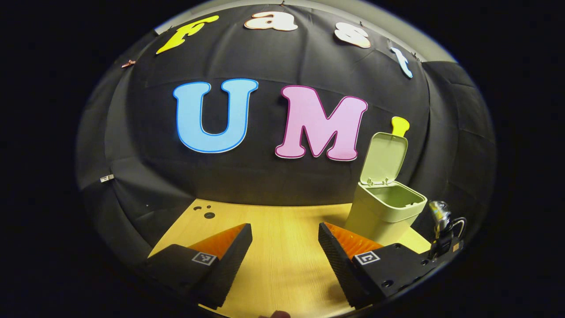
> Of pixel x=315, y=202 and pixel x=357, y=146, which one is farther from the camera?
Pixel x=315, y=202
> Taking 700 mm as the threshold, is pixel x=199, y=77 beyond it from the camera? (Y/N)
N
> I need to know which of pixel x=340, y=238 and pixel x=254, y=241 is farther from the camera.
Pixel x=254, y=241
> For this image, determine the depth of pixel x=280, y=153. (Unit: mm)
Approx. 524 mm
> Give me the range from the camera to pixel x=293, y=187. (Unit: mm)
Approx. 602 mm
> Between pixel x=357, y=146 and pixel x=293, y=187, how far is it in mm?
Approx. 343 mm
